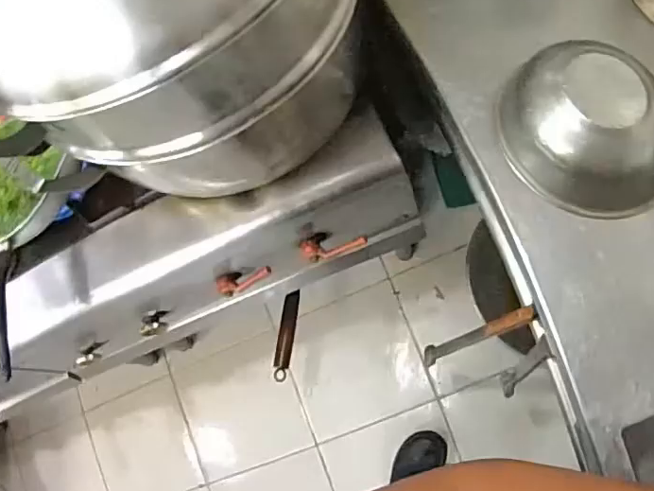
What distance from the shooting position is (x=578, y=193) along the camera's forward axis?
45.3 centimetres

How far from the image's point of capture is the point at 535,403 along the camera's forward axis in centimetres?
116.6

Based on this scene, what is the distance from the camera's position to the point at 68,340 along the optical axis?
2.970ft

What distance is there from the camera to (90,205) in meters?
0.740

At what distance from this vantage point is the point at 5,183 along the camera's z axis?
29.54 inches

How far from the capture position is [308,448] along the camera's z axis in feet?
4.375

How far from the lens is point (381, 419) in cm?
129.6

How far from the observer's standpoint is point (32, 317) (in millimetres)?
787

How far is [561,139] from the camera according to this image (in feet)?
1.428
